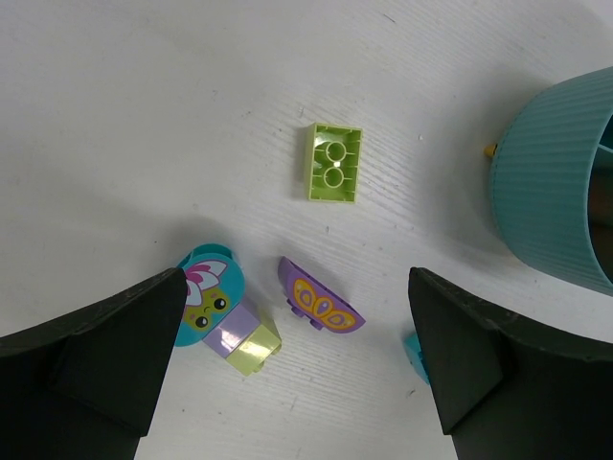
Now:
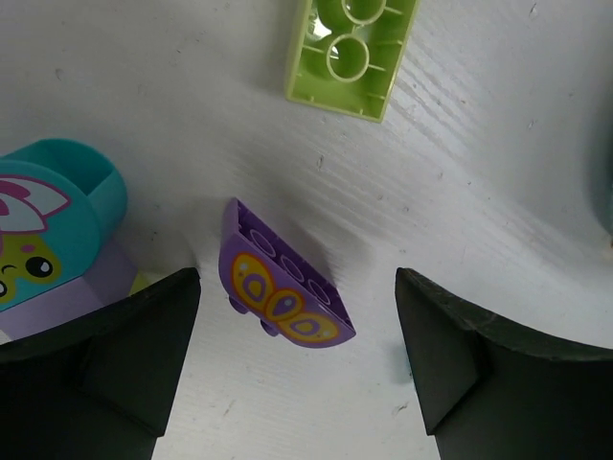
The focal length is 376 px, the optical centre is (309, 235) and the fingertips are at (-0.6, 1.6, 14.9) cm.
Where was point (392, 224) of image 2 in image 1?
[374, 259]
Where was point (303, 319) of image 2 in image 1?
[334, 315]
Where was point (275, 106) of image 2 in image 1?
[301, 205]
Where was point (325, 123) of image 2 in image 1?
[327, 209]
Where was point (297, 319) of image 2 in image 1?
[331, 315]
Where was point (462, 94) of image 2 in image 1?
[395, 182]
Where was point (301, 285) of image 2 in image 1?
[330, 294]
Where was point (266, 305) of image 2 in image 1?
[313, 308]
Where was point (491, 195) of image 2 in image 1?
[428, 232]
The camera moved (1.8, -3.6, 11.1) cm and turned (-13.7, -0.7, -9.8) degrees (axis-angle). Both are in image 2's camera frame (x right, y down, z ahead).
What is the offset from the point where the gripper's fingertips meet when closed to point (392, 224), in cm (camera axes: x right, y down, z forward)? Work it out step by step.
In image 1: (374, 259)
Lens distortion: small
Without the rotation = (374, 259) rotated by (13.7, 0.7, 9.8) degrees = (382, 180)
Shift in y = 180 - 224 = -44 px
Pixels from centre = 180 - 235 = -55 px
Depth = (focal length · move down - pixels from centre · move ahead) / shift = (376 · (-3.6) - (-55) · 11.1) / (-44) = (-1353.6 - (-610.5)) / (-44) = -743.1 / (-44) = 16.9 cm
Right of the camera = (x - centre x) · depth / focal length = (392 - 309) · 16.9 / 376 = 3.7 cm
Down from the camera = (y - centre y) · depth / focal length = (224 - 235) · 16.9 / 376 = -0.5 cm
From the fingertips = (right, down, depth) - fingertips = (3.7, -0.5, 16.9) - (-0.6, 1.6, 14.9) = (4.3, -2.1, 2.0) cm
Between the fingers? no
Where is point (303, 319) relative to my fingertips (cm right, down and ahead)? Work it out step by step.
In image 1: (334, 315)
Lens distortion: small
Without the rotation = (334, 315) rotated by (13.7, 0.7, 9.8) degrees = (332, 228)
Shift in y = 228 - 319 = -91 px
Pixels from centre = 228 - 235 = -7 px
Depth = (focal length · move down - pixels from centre · move ahead) / shift = (376 · (-3.6) - (-7) · 11.1) / (-91) = (-1353.6 - (-77.7)) / (-91) = -1275.9 / (-91) = 14.0 cm
Right of the camera = (x - centre x) · depth / focal length = (303 - 309) · 14.0 / 376 = -0.2 cm
Down from the camera = (y - centre y) · depth / focal length = (319 - 235) · 14.0 / 376 = 3.1 cm
From the fingertips = (right, down, depth) - fingertips = (-0.2, 3.1, 14.0) - (-0.6, 1.6, 14.9) = (0.4, 1.5, -0.9) cm
Between the fingers? yes
